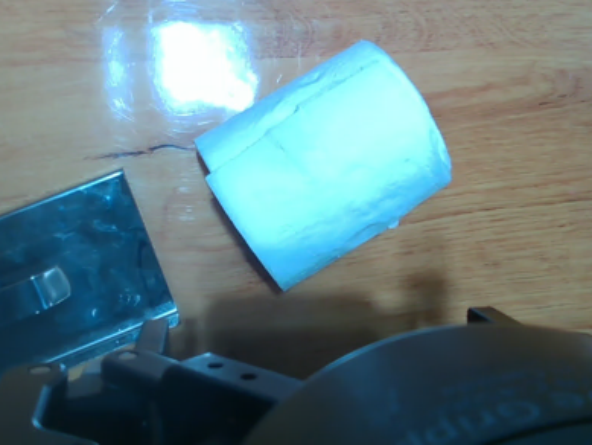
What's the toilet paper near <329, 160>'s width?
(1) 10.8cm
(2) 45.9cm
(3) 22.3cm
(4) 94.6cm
(1) 10.8cm
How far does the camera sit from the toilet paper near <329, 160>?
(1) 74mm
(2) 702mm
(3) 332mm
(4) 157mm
(3) 332mm
